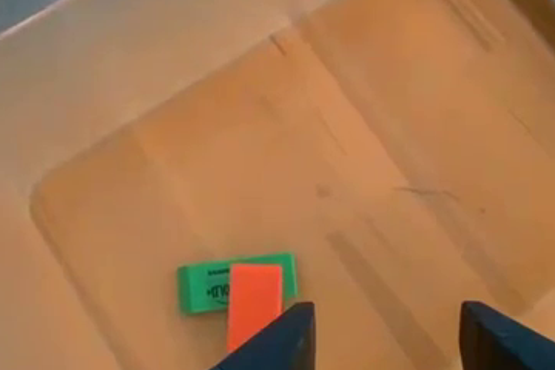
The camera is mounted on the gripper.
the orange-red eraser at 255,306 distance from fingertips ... 0.10 meters
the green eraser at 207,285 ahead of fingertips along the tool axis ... 0.09 meters
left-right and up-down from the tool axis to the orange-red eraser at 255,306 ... left: 0.05 meters and down: 0.04 meters
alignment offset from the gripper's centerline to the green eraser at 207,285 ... left: 0.07 meters and down: 0.03 meters
